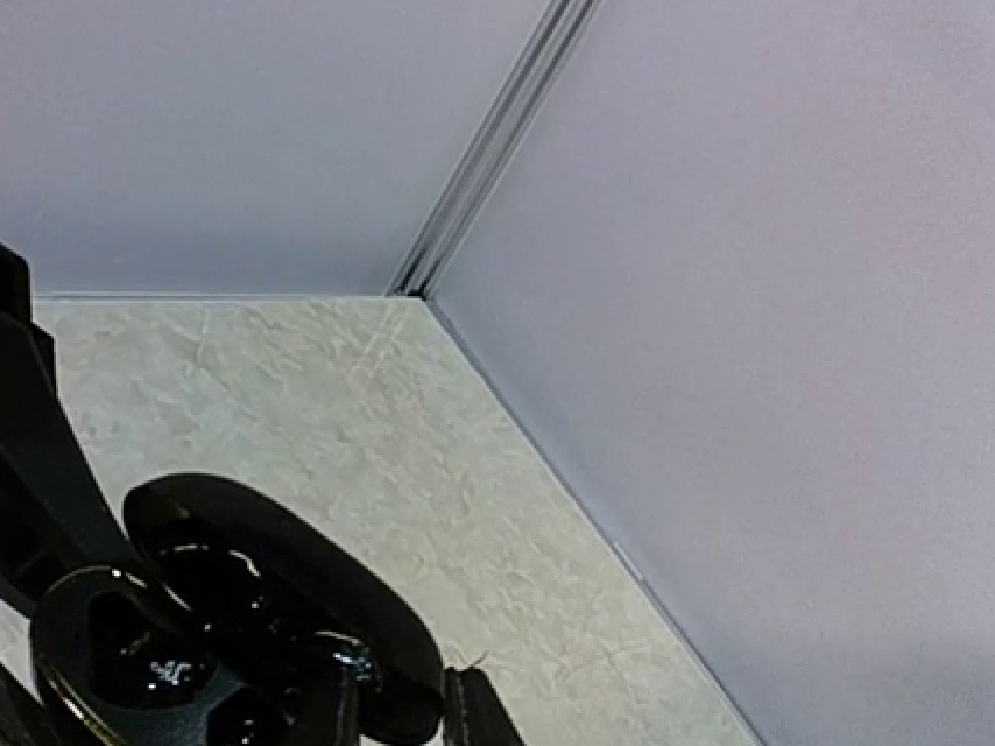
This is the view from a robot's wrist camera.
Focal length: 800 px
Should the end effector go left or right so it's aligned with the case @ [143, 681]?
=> left
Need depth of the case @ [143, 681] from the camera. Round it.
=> ~10 centimeters
